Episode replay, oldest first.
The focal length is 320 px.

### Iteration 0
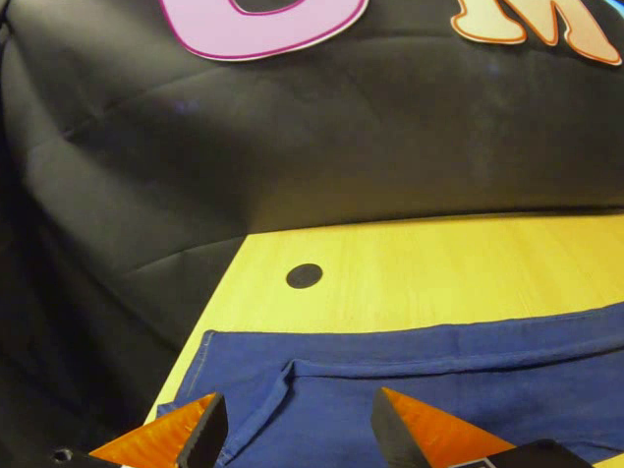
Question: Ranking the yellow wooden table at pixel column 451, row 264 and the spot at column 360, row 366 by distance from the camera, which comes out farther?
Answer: Of the yellow wooden table at pixel column 451, row 264 and the spot at column 360, row 366, the one sitting further away is the yellow wooden table at pixel column 451, row 264.


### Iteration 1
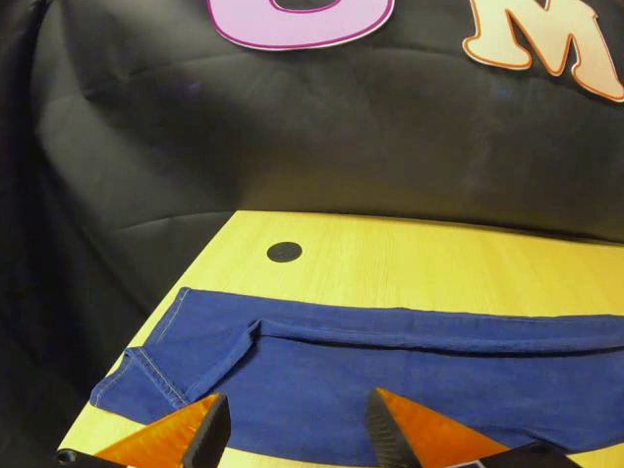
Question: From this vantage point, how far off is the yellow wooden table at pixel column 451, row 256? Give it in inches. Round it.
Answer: The estimated depth of the yellow wooden table at pixel column 451, row 256 from the camera is 17 in.

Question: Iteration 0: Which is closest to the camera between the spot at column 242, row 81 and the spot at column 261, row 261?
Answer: In the depth comparison of the spot at column 242, row 81 and the spot at column 261, row 261, the closer one is the spot at column 242, row 81.

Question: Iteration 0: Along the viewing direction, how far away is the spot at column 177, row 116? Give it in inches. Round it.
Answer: The camera's distance to the spot at column 177, row 116 comes out to 17 in.

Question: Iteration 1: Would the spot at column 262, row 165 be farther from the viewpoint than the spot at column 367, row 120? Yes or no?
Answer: Yes.

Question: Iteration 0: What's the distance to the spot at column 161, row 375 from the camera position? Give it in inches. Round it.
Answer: The estimated depth of the spot at column 161, row 375 from the camera is 26 in.

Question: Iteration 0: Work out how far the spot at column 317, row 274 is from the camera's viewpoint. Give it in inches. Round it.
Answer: The depth of the spot at column 317, row 274 is 17 in.

